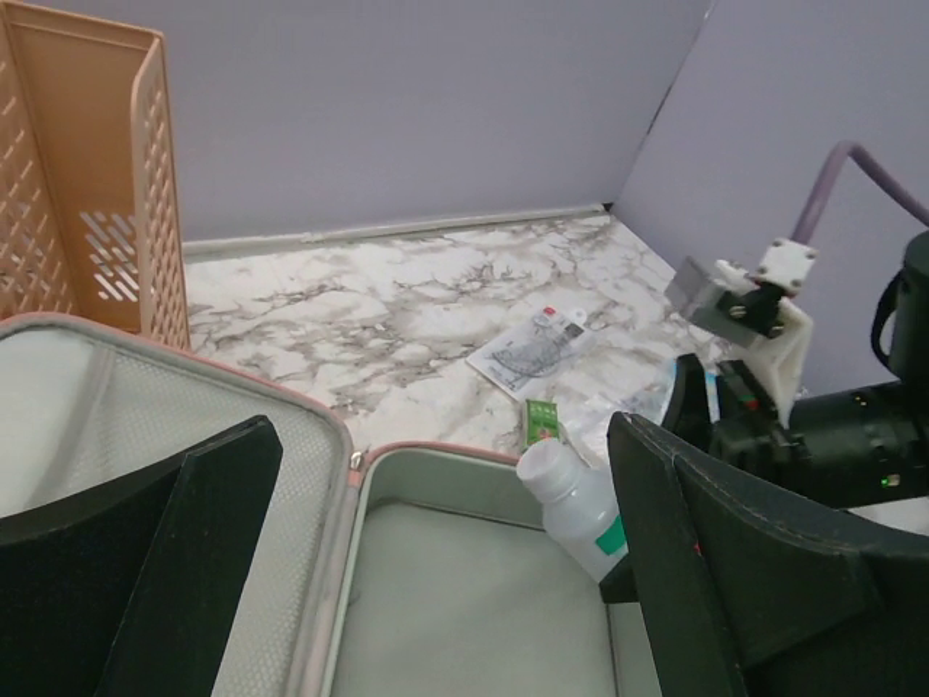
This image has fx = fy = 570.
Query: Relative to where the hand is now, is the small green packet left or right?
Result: right
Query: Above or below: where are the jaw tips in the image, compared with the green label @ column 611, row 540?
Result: above
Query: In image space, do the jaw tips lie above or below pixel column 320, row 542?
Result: above
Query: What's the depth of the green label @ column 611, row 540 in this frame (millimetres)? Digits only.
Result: 291
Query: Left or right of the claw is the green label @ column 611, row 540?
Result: right
